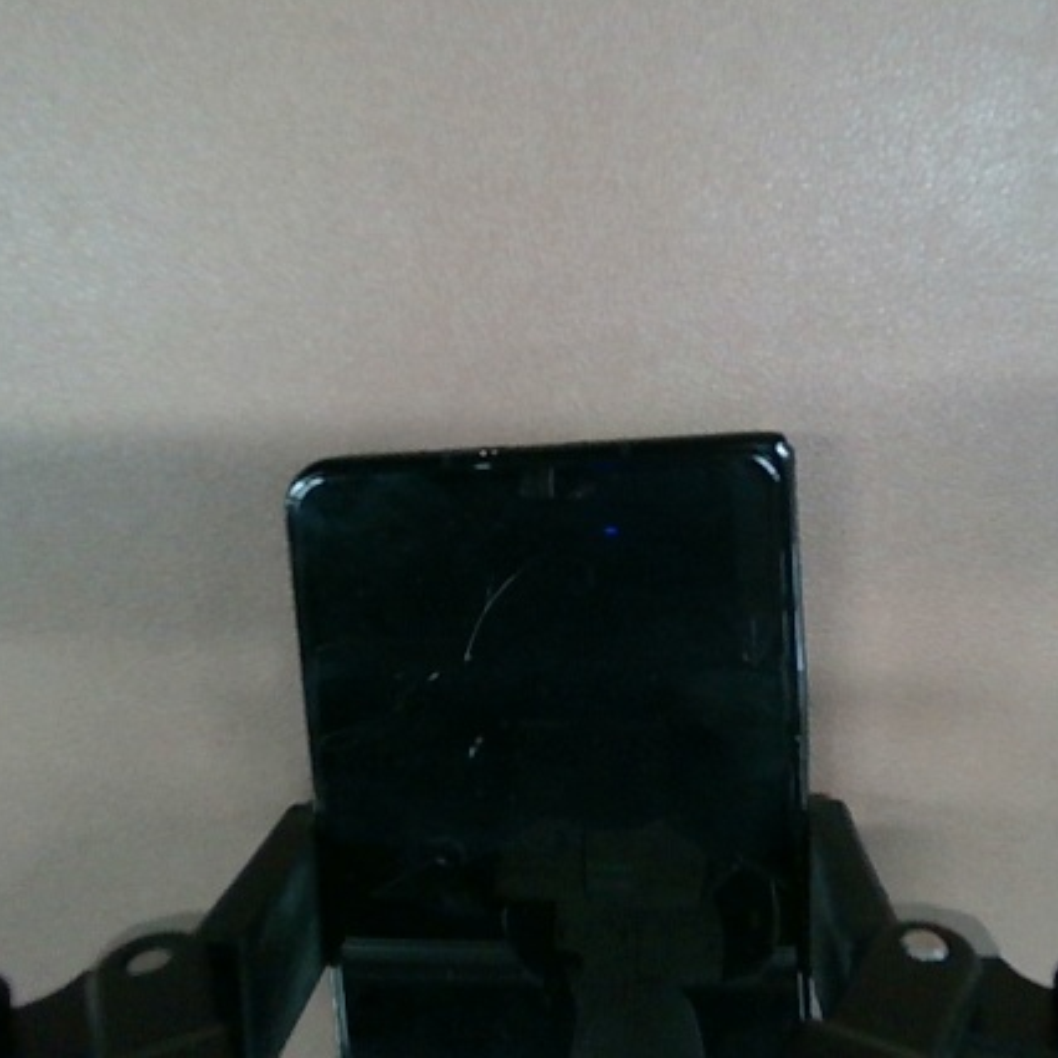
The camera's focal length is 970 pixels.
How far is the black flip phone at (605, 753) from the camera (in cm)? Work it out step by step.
Actual span ≈ 7.0 cm
Opposite edges: (313, 770), (804, 742)
Span in the image = √((804 − 313)² + (770 − 742)²) = 492 px
Distance = focal length × actual span / span in the image = 970 × 7.0 / 492 = 13.8 cm
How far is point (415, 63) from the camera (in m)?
0.132
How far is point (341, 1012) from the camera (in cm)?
14.2
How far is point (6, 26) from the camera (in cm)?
13.1
